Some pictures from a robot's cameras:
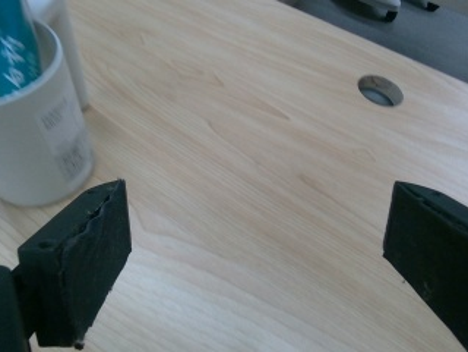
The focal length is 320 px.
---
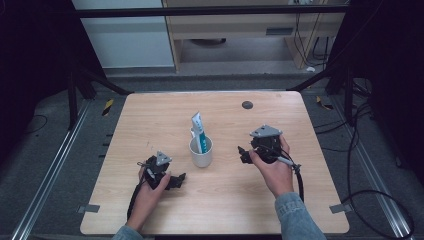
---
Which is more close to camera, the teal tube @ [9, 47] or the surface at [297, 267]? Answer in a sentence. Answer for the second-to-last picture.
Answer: It looks like the teal tube @ [9, 47] is nearer.
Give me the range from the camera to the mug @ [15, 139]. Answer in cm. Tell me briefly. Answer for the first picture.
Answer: Roughly 15.9 cm.
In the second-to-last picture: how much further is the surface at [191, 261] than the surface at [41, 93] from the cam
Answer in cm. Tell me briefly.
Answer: 5.7 cm.
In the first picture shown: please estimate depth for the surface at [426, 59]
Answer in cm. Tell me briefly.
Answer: Roughly 149.5 cm from the viewpoint.
